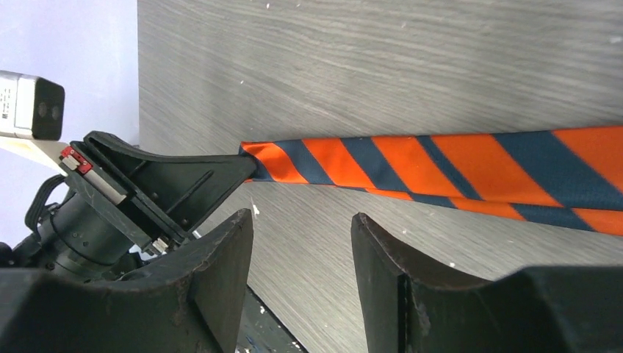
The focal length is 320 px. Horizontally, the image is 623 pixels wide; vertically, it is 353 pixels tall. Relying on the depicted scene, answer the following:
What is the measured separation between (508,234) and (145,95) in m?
0.500

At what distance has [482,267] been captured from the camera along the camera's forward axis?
18.0 cm

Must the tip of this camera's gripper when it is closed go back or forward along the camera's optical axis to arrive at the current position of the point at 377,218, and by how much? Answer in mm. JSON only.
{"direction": "forward", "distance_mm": 75}

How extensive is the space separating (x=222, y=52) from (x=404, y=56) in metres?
0.202

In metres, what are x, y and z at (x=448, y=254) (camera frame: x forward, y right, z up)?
(0.193, 0.086, -0.045)

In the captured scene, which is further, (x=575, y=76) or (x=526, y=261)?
(x=526, y=261)

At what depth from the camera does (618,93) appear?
129 mm

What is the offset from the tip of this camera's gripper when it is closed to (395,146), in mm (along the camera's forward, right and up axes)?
(44, 57, 39)

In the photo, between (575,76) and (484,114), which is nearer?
(575,76)

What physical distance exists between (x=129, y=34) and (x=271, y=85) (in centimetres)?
38.7

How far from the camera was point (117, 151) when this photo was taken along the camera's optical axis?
228 mm

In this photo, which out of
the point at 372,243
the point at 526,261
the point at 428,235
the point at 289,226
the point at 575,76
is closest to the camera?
the point at 372,243

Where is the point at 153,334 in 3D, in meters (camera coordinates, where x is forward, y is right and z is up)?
(0.056, -0.027, -0.027)

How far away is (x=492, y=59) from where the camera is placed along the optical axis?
0.516ft

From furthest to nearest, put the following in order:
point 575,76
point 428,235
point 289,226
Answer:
point 289,226
point 428,235
point 575,76

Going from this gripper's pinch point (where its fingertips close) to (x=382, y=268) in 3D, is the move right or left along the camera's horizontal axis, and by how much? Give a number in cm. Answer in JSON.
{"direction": "right", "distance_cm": 2.3}

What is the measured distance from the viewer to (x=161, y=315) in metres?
0.054

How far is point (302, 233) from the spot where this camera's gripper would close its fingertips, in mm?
137

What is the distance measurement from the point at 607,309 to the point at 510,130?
15.0cm

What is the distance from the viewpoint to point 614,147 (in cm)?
12.9

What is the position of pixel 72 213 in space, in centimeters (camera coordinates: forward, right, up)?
(22.1, -16.6, -2.3)

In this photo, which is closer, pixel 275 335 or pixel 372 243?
pixel 372 243

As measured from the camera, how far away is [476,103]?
0.166 m

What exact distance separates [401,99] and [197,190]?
0.166 m

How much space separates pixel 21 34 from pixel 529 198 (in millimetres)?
611

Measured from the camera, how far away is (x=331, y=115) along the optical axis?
0.235 m

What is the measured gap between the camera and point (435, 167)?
178 millimetres
